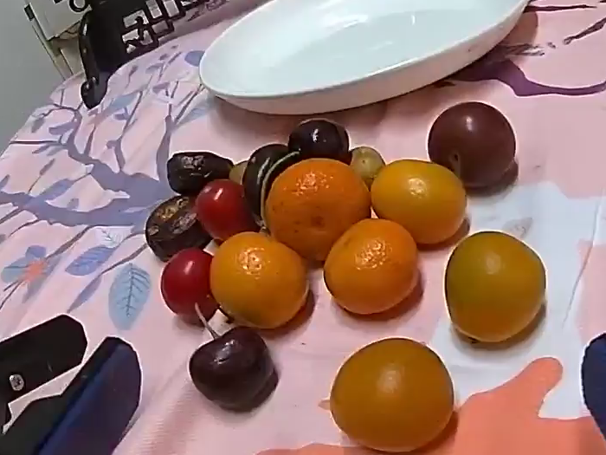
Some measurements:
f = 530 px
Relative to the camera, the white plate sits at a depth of 425 mm.
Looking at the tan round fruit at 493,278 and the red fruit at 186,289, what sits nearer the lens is the tan round fruit.
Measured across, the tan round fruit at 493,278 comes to 34 mm.
